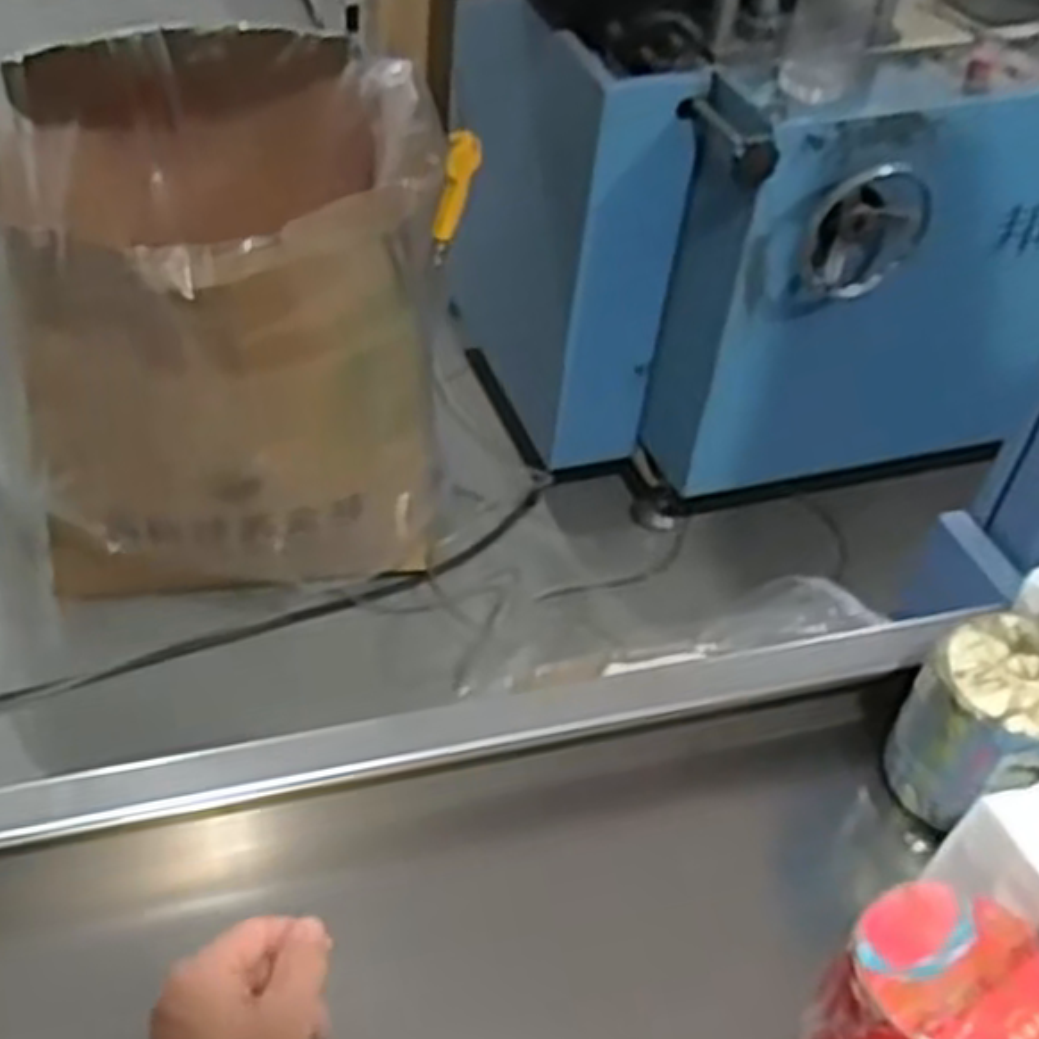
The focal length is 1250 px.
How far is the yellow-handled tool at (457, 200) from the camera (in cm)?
170.5
